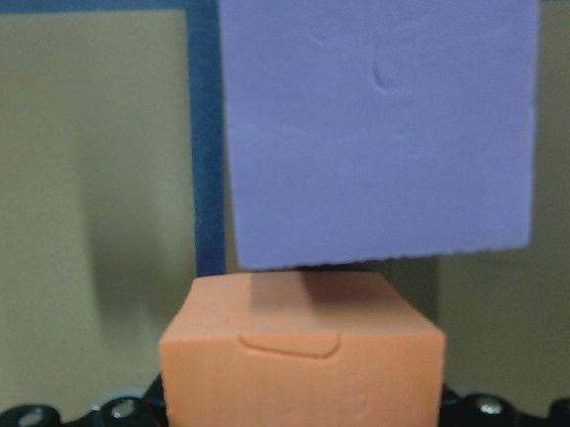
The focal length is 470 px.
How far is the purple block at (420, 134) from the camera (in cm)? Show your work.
True size ~ 5.8 cm
Edge pixels: (227, 134), (534, 134)
Size in the image = 534 - 227 = 307 px
Depth = focal length * true size / size in the image = 470 * 5.8 / 307 = 8.9 cm
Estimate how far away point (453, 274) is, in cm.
15.8
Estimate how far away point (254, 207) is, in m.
0.092
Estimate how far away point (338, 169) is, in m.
0.090
